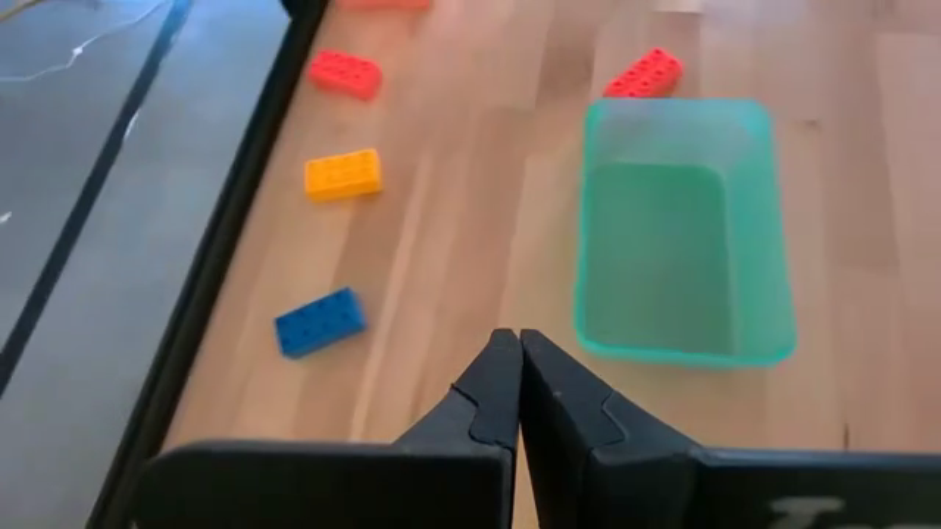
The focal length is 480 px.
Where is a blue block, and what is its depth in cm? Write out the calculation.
Location: (328, 321)
Edges: (280, 340), (361, 305)
Span in the image = sqrt((361 - 280)**2 + (340 - 305)**2) = 88 px
Real span ~ 6.7 cm
Distance = focal length * real span / span in the image = 480 * 6.7 / 88 = 36.5 cm
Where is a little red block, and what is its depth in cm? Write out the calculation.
Location: (344, 74)
Edges: (312, 64), (380, 83)
Span in the image = sqrt((380 - 312)**2 + (83 - 64)**2) = 71 px
Real span ~ 7.1 cm
Distance = focal length * real span / span in the image = 480 * 7.1 / 71 = 48.0 cm
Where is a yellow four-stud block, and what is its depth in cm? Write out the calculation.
Location: (344, 175)
Edges: (305, 183), (380, 169)
Span in the image = sqrt((380 - 305)**2 + (183 - 169)**2) = 76 px
Real span ~ 6.7 cm
Distance = focal length * real span / span in the image = 480 * 6.7 / 76 = 42.3 cm
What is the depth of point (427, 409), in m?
0.350
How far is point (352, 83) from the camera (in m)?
0.452
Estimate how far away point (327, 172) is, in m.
0.416
